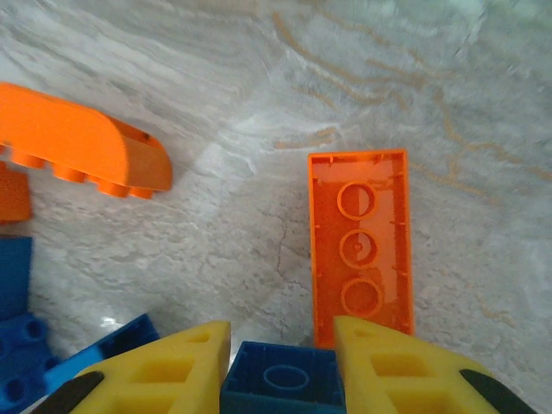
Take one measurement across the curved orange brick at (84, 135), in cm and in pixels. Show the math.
Physical size ≈ 2.4 cm
Opposite edges: (70, 180), (94, 109)
Apparent size = √((94 − 70)² + (180 − 109)²) = 75 px
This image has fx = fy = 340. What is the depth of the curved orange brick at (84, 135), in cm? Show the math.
Distance = focal length × physical size ÷ apparent size = 340 × 2.4 ÷ 75 = 10.9 cm
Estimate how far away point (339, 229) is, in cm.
11.5
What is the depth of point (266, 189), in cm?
12.6
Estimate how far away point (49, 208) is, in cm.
13.5
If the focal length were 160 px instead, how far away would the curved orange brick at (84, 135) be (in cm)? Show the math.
Distance = focal length × physical size ÷ apparent size = 160 × 2.4 ÷ 75 = 5.1 cm
